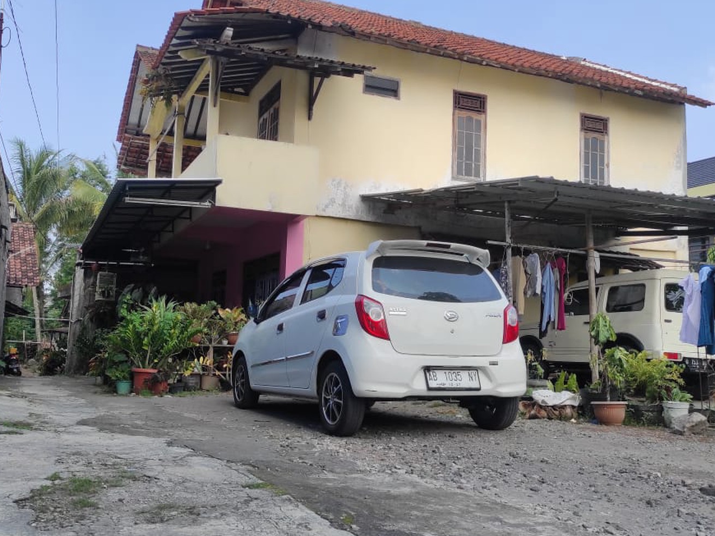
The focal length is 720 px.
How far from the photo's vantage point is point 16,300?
24369mm

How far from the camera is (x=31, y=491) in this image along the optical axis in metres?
3.51

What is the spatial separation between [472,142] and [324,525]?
11.8 metres

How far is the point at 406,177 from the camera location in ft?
44.1

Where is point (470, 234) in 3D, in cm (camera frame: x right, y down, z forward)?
(217, -65, 1399)

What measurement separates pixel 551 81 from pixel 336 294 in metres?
10.1

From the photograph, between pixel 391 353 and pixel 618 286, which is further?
pixel 618 286

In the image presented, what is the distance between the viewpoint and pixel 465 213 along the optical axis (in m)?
13.0

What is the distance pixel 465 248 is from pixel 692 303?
3.41 metres

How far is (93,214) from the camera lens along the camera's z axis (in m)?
26.7

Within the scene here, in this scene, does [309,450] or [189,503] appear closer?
[189,503]

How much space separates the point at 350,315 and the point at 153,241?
1207 cm

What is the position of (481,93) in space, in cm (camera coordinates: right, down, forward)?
(243, -343, 1428)

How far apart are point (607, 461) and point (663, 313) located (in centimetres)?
674

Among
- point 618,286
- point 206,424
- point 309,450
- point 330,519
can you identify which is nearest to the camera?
point 330,519

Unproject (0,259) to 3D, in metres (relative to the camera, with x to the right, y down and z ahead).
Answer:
(-8.19, -0.19, 16.32)

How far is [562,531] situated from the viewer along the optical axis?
3.39m

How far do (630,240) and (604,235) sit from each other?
0.71 m

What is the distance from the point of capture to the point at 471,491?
166 inches

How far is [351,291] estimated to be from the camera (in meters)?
6.36

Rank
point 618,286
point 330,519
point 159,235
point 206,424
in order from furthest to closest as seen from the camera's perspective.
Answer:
point 159,235 > point 618,286 > point 206,424 > point 330,519

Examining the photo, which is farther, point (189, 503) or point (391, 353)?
point (391, 353)

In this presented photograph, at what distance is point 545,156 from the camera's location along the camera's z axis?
14.8 metres
